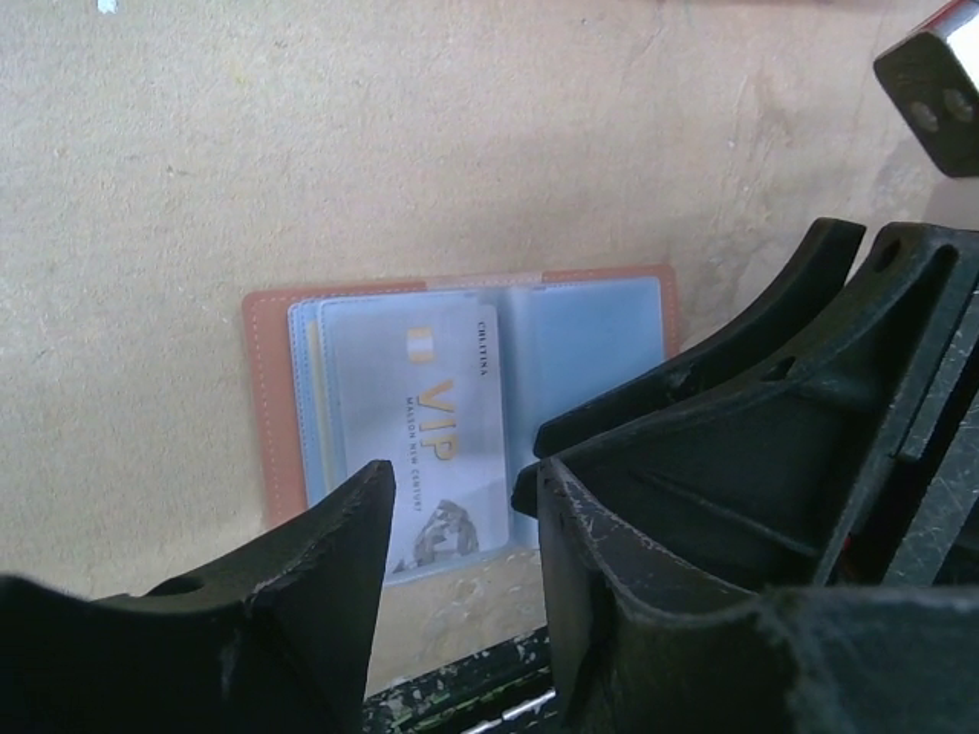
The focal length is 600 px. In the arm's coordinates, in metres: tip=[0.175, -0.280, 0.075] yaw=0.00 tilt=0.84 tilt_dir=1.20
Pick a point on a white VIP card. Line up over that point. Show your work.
White VIP card: at (422, 441)
Spot straight below the gripper: (413, 440)
Offset right in the image: about 0.003 m
Offset up in the image: about 0.000 m
Image right, in the arm's axes = (cos(yaw), sin(yaw)) = (cos(0.00), sin(0.00)) = (1.000, 0.000)
Image up, in the arm's axes = (-sin(yaw), cos(yaw)) = (0.000, 1.000)
Move = offset right * image right + offset up * image up = 0.003 * (1.000, 0.000) + 0.000 * (0.000, 1.000) = (0.003, 0.000) m
Target = tip + move = (0.175, -0.280) + (0.003, 0.000) = (0.178, -0.280) m
Length of the move = sqrt(0.003^2 + 0.000^2) = 0.003 m
Lined up to begin with (within 0.02 m)? 0.003 < 0.02, so yes
